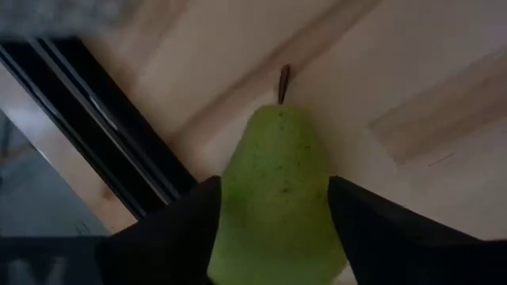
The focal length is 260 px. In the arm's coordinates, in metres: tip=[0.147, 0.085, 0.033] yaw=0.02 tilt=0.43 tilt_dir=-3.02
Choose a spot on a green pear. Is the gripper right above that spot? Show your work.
Green pear: pixel (276, 190)
Going straight down, the gripper lands at: (278, 189)
Error right in the picture ≈ -0.001 m
Error up in the picture ≈ 0.000 m
Picture right, in the arm's axes = (cos(yaw), sin(yaw)) = (cos(0.02), sin(0.02)) = (1.000, 0.020)
Picture up, in the arm's axes = (-sin(yaw), cos(yaw)) = (-0.020, 1.000)
Move = error right * picture right + error up * picture up = -0.001 * (1.000, 0.020) + 0.000 * (-0.020, 1.000) = (-0.001, 0.000) m
Goal = tip + move = (0.147, 0.085) + (-0.001, 0.000) = (0.146, 0.085) m
Distance to move = sqrt((-0.001)^2 + 0.000^2) = 0.001 m
Lined up (within 0.02 m)? 0.001 < 0.02, so yes
